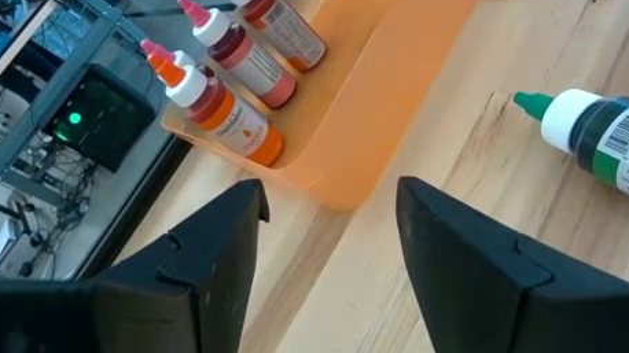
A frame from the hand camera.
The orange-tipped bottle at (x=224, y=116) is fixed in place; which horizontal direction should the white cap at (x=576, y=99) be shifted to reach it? left
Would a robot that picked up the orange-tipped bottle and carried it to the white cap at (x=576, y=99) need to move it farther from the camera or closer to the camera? closer
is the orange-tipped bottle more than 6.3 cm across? nope
